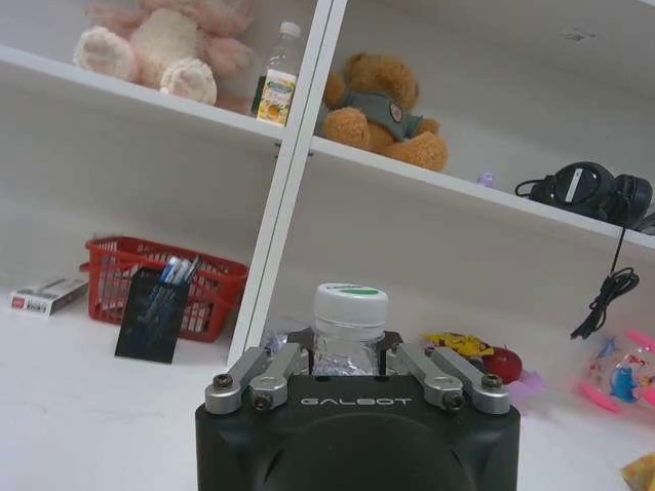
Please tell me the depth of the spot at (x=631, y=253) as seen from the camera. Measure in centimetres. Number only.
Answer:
77.0
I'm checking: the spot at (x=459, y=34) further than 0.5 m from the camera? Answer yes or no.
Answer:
Yes.
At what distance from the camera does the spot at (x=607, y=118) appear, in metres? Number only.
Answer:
0.868
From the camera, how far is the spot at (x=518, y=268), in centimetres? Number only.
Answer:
87.0
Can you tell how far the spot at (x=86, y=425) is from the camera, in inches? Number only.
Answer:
14.3
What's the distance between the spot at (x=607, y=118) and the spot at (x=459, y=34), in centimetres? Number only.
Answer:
37.5
